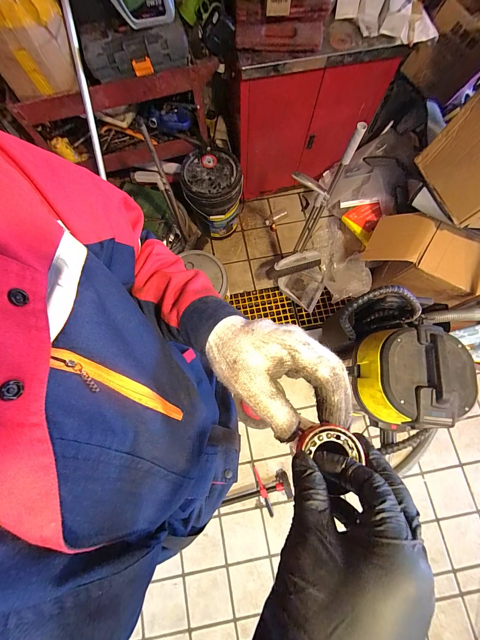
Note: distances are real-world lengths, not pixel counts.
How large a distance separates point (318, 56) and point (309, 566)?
151.2 cm

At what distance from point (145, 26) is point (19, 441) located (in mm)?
1426

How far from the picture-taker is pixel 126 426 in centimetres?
24.5

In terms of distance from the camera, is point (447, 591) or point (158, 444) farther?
point (447, 591)

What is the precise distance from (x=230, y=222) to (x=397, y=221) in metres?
0.879

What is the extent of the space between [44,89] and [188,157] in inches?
24.21

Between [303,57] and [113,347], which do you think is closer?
[113,347]

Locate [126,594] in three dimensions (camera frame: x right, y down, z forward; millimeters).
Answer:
(-90, 219, 211)

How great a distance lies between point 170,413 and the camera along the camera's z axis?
0.909 feet

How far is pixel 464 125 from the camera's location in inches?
35.93

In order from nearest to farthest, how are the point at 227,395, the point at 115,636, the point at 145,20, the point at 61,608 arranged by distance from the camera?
the point at 61,608 → the point at 115,636 → the point at 227,395 → the point at 145,20

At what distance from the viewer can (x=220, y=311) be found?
0.296m

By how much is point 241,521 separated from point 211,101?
2.406 meters

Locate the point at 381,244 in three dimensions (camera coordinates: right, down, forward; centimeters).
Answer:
(64.4, -34.4, 119.8)

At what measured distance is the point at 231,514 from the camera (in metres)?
1.371

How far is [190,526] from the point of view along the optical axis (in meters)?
0.438

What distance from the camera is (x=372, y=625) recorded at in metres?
0.132

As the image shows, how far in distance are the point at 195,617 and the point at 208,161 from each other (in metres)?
2.172

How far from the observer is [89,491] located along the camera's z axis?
0.196 meters

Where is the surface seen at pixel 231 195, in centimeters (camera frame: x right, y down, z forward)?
(-4.2, -63.1, 134.1)

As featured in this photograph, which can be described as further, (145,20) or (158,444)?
(145,20)

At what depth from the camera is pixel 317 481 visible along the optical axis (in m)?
0.194

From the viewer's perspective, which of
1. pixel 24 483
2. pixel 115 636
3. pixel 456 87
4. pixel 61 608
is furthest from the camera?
pixel 456 87
